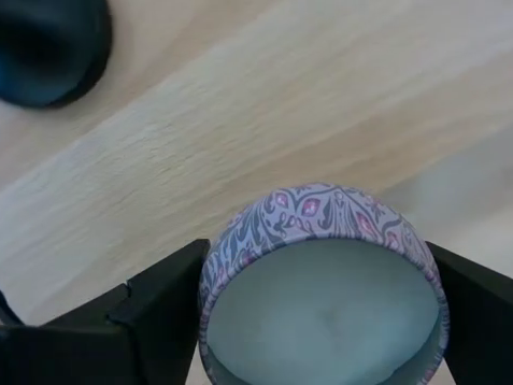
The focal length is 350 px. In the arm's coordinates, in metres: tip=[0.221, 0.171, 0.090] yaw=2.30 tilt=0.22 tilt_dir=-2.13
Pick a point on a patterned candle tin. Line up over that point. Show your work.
Patterned candle tin: pixel (323, 287)
Where the gripper would land: (314, 254)
Gap right in the image ~ 0.001 m
Gap up in the image ~ 0.001 m
Image right, in the arm's axes = (cos(yaw), sin(yaw)) = (cos(2.30), sin(2.30)) = (-0.666, 0.746)
Image up, in the arm's axes = (-sin(yaw), cos(yaw)) = (-0.746, -0.666)
Move = gap right * image right + gap up * image up = 0.001 * (-0.666, 0.746) + 0.001 * (-0.746, -0.666) = (-0.001, 0.000) m
New position = tip + move = (0.221, 0.171) + (-0.001, 0.000) = (0.220, 0.171) m
Distance to move = sqrt((-0.001)**2 + 0.000**2) = 0.001 m
Lined up to begin with (within 0.02 m)? 0.001 < 0.02, so yes
